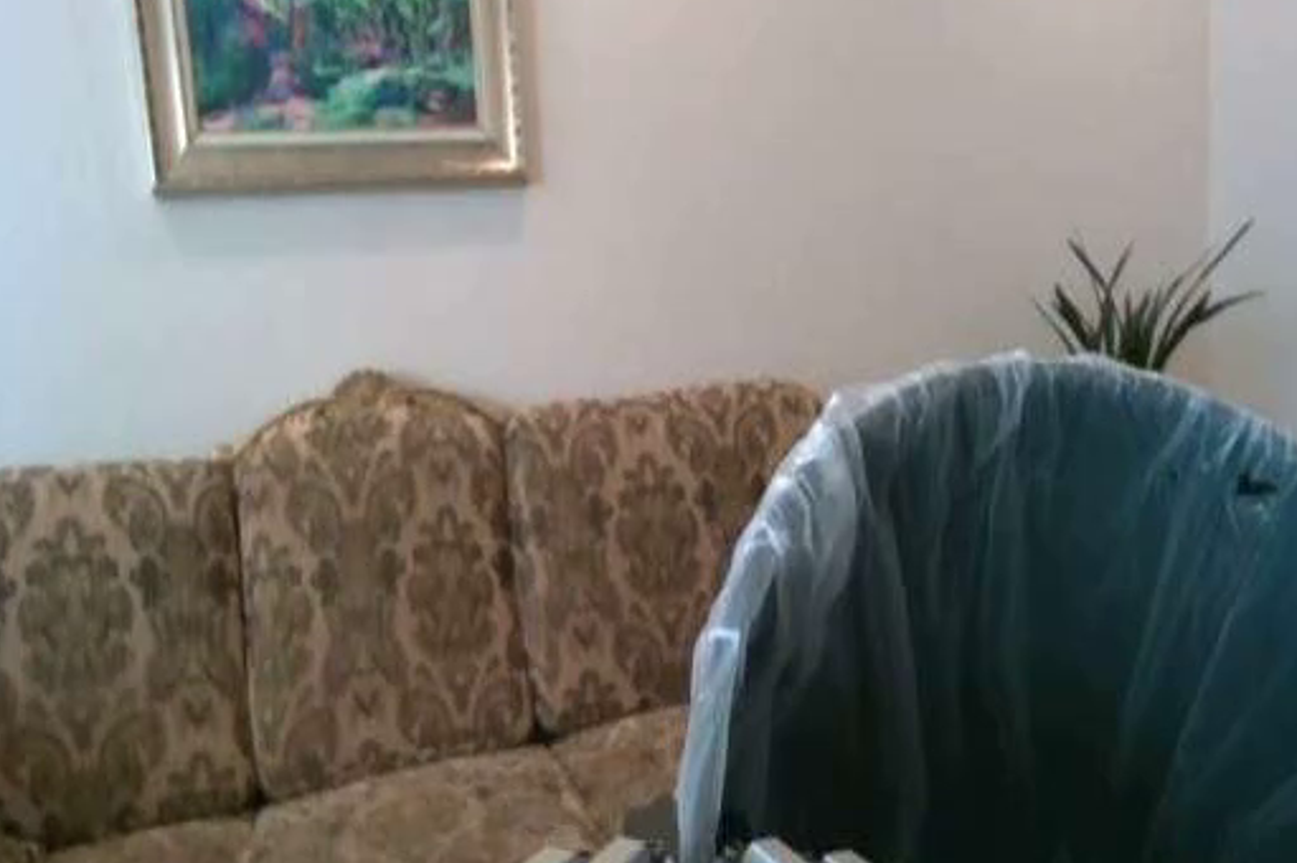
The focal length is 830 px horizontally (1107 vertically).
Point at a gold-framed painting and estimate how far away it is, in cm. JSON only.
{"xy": [310, 62], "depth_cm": 178.8}
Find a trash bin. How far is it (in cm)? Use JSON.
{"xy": [1062, 645], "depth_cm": 26.2}
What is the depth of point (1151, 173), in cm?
249.2
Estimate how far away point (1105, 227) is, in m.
2.451
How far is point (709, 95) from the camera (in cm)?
206.4
